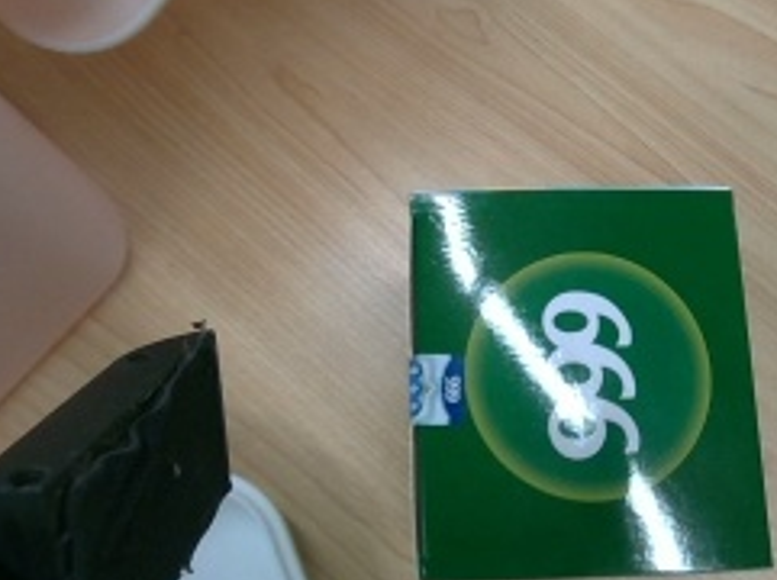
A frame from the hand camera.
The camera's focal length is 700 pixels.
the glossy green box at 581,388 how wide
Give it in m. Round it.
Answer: Approx. 0.07 metres
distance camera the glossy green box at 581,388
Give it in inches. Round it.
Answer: Approx. 6 inches
